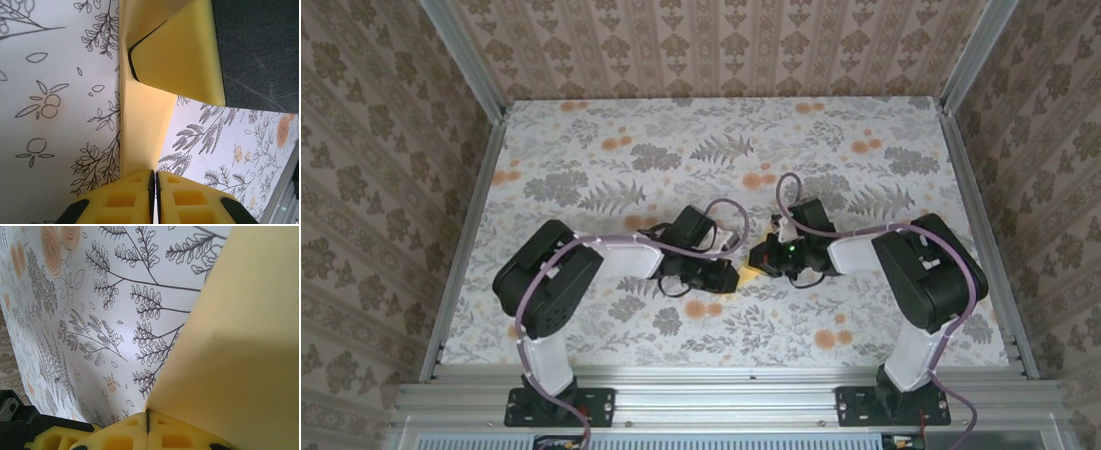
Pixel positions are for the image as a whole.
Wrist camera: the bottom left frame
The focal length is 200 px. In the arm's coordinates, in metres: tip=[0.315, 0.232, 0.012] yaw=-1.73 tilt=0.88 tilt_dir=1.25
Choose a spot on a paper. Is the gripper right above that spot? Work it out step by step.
Paper: at (235, 342)
Going straight down, the gripper lands at: (153, 418)
Offset right in the picture ≈ 0.035 m
Offset up in the picture ≈ 0.047 m
Picture right, in the arm's axes = (cos(yaw), sin(yaw)) = (cos(-1.73), sin(-1.73)) = (-0.159, -0.987)
Picture up, in the arm's axes = (-sin(yaw), cos(yaw)) = (0.987, -0.159)
Move = offset right × picture right + offset up × picture up = 0.035 × (-0.159, -0.987) + 0.047 × (0.987, -0.159) = (0.041, -0.042) m
Target = tip + move = (0.315, 0.232) + (0.041, -0.042) = (0.356, 0.190) m
Distance to move = √(0.041² + (-0.042)²) = 0.059 m
Lined up (within 0.02 m)? 0.059 ≥ 0.02, so no
